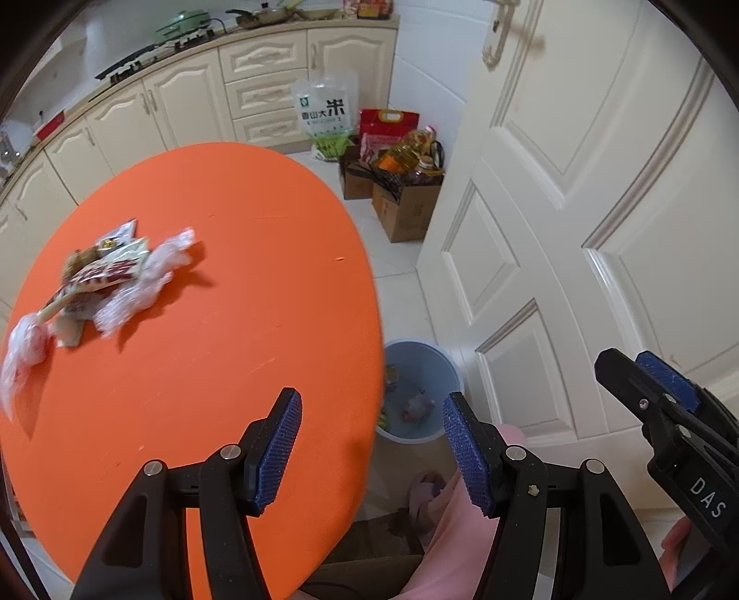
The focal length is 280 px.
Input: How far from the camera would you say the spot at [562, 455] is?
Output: About 38.1 cm
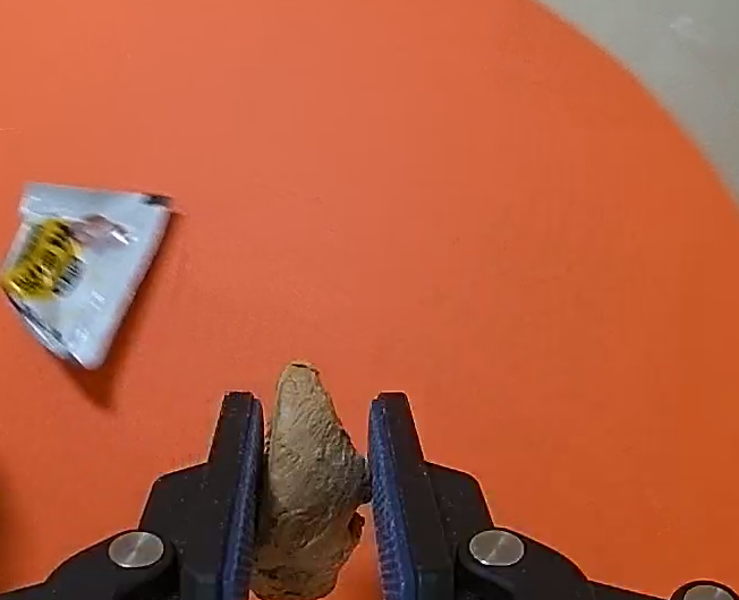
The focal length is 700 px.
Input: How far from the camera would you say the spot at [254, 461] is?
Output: About 10.1 cm
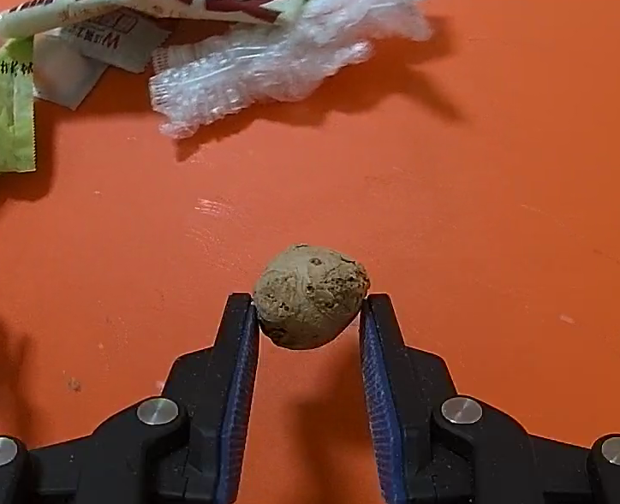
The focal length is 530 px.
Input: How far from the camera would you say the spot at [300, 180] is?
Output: About 17.6 cm
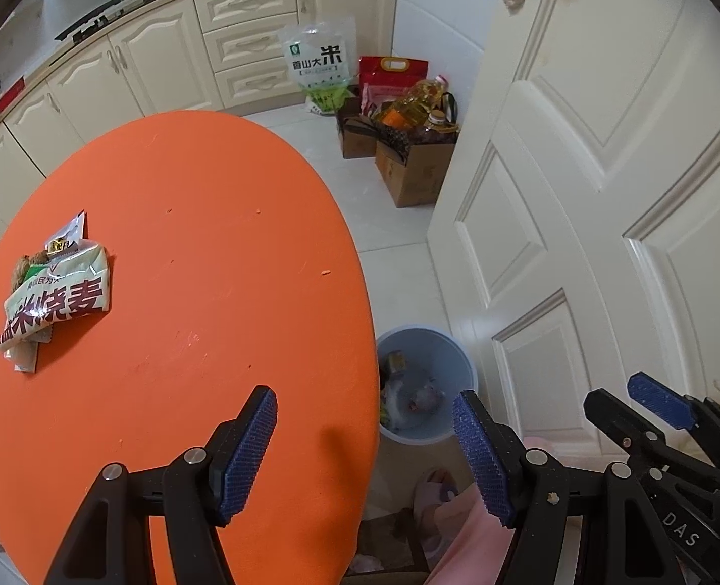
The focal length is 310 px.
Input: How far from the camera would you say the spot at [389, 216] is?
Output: About 111.3 cm
